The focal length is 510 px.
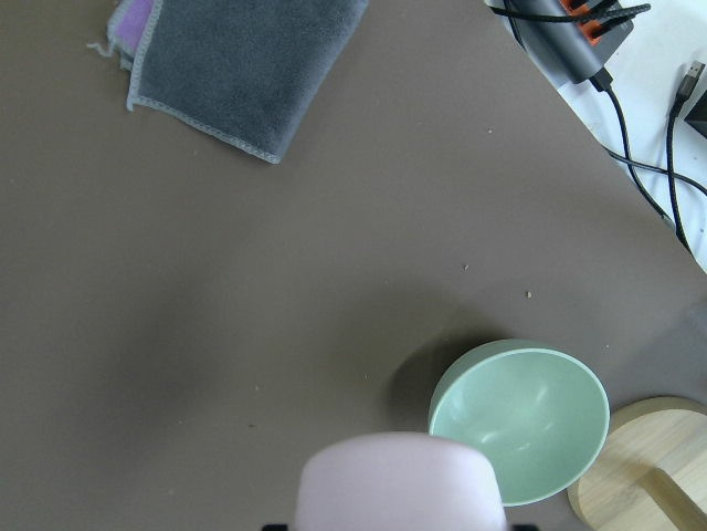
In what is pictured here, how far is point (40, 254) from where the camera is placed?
1.188 feet

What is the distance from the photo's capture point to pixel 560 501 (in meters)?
0.465

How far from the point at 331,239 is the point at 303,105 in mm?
97

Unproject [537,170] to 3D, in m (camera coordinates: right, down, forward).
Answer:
(0.133, -0.068, 0.372)

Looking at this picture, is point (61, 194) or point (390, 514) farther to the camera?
point (61, 194)

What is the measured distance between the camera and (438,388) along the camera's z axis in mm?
380

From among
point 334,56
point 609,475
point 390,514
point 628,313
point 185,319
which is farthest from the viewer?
point 609,475

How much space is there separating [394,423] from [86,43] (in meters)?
0.356

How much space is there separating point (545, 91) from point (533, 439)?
0.269m

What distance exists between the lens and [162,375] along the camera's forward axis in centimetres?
39.7

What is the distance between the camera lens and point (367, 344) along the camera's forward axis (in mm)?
403

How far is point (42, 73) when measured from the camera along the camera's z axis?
1.074 feet

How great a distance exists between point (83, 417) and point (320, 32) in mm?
339

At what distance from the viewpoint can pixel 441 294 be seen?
1.298 feet

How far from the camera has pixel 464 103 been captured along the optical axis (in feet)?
1.160

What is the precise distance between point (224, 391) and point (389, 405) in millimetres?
134

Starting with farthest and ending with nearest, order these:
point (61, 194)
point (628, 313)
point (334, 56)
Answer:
point (628, 313)
point (61, 194)
point (334, 56)

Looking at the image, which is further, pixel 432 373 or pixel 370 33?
pixel 432 373

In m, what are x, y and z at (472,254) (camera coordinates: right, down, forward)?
(0.089, -0.007, 0.388)

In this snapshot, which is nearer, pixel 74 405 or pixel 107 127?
pixel 107 127

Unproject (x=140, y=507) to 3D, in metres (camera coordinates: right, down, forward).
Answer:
(-0.181, 0.206, 0.431)

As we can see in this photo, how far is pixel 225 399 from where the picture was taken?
408 mm

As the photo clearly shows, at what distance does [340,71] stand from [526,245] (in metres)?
0.187
